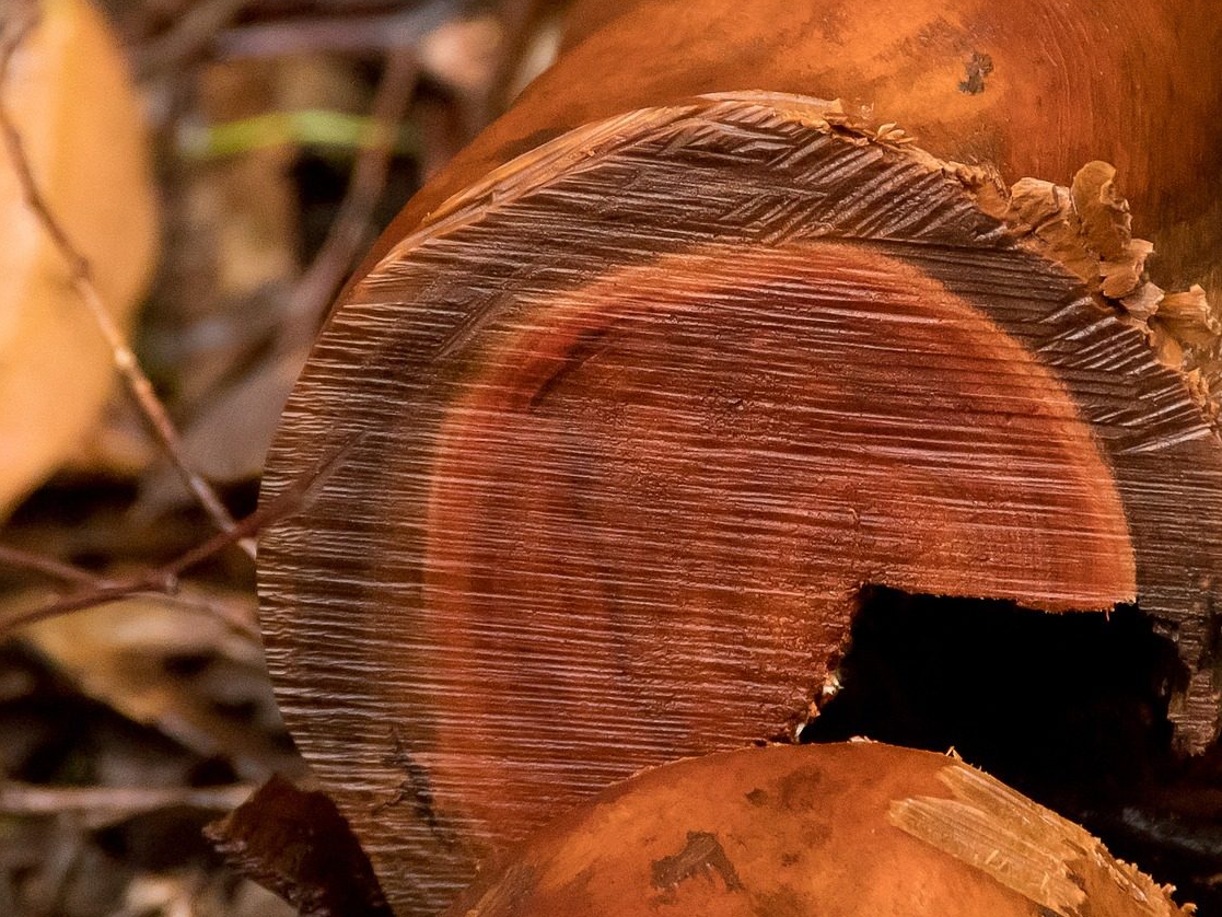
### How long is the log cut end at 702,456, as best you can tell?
0.099 meters

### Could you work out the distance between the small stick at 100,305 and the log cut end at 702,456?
0.114 meters

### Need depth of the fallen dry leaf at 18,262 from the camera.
0.443 meters

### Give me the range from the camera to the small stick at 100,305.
0.379 meters

